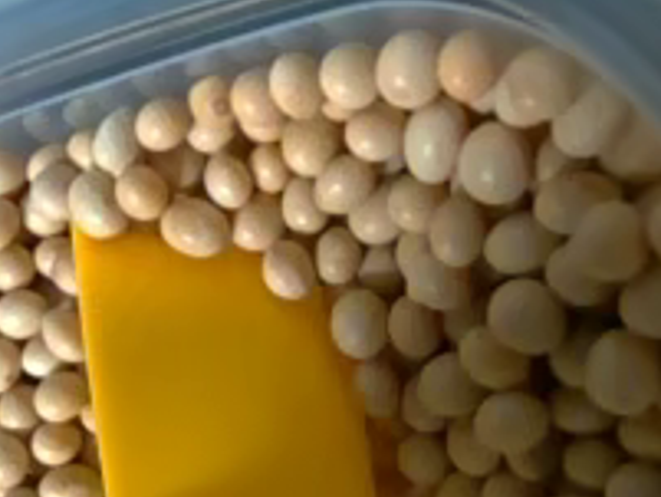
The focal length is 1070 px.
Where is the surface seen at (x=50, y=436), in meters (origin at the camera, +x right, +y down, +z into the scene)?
(-0.035, 0.023, 0.129)

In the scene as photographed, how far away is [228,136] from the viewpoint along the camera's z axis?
117 millimetres

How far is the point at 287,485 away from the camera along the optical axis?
0.111 m

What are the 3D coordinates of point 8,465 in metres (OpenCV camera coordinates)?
(-0.041, 0.028, 0.132)

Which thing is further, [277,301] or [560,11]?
[277,301]

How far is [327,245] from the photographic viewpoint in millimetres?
115

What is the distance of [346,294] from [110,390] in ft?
0.089

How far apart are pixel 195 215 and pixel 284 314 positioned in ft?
0.048

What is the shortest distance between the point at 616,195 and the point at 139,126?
0.050 meters

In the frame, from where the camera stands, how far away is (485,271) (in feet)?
0.350

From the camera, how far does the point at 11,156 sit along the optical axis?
0.415ft

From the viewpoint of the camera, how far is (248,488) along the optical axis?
11.0 cm

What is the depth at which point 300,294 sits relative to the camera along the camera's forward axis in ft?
0.381

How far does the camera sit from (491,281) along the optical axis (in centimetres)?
10.7

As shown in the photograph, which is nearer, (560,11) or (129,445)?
(560,11)

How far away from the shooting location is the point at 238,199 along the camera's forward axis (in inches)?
4.62

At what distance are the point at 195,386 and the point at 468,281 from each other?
3.0 cm

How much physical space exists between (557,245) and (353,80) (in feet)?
0.079

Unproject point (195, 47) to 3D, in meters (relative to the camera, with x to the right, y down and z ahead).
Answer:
(-0.013, -0.019, 0.104)
